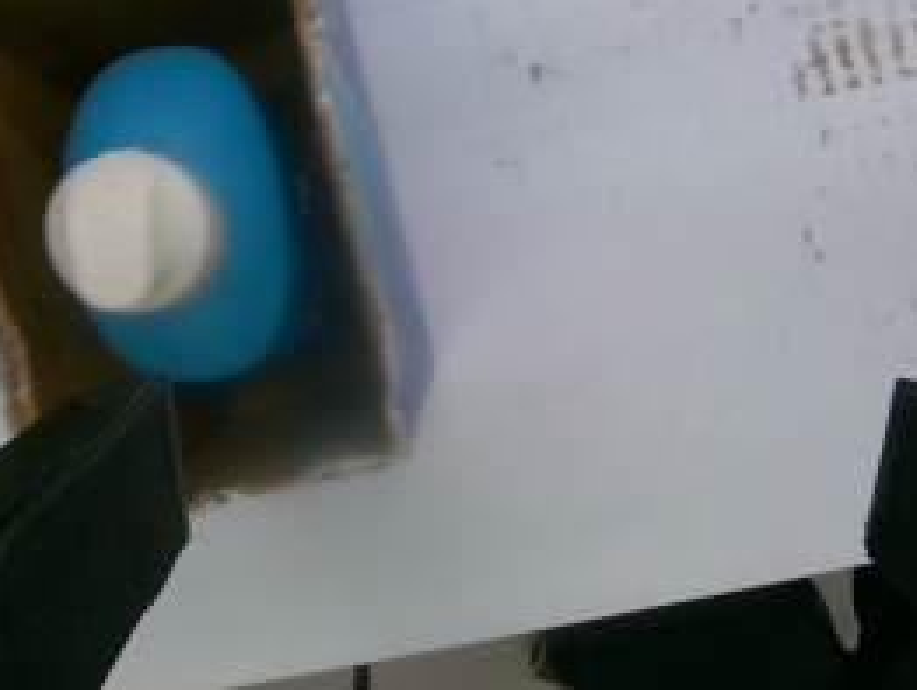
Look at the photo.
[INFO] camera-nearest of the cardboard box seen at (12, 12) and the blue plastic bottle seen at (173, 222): blue plastic bottle
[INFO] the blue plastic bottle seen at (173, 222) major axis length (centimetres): 8.4
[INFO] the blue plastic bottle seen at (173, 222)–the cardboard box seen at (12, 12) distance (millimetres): 128
